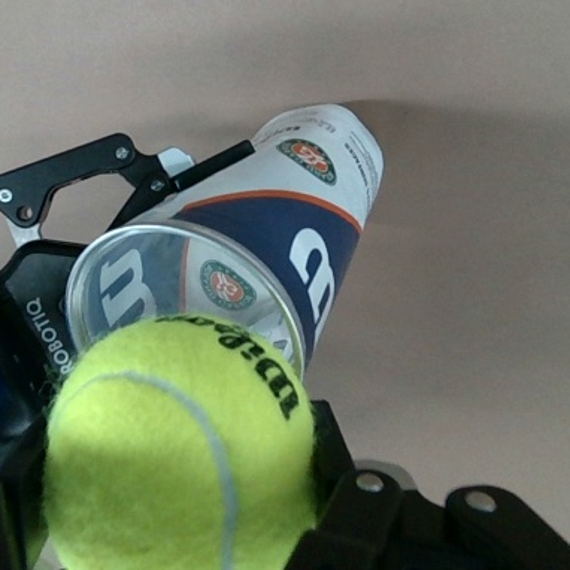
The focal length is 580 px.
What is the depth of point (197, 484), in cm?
11.7
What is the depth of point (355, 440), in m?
0.418
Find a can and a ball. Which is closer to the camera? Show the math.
Can: at (248, 248), depth ≈ 16.9 cm
Ball: at (179, 457), depth ≈ 11.9 cm
Comparison: 11.9 < 16.9
Closer: ball
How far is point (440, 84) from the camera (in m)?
0.306
